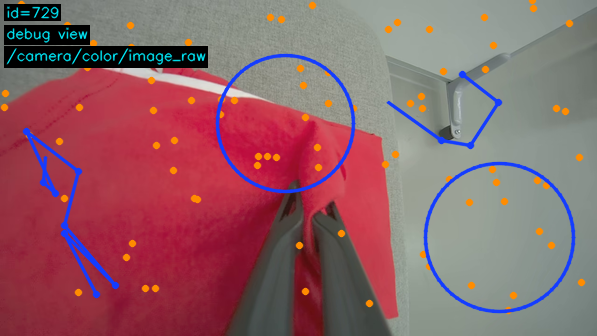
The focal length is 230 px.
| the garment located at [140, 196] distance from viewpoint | 12.3 centimetres |
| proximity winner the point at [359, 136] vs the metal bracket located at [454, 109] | the point at [359, 136] |
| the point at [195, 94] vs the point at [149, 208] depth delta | 2.8 centimetres |
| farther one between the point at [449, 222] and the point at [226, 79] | the point at [449, 222] |
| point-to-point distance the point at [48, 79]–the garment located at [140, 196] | 10.3 centimetres |
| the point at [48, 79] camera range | 13.7 centimetres |
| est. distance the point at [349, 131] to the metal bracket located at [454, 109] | 74.4 centimetres |
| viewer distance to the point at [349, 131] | 20.5 centimetres |
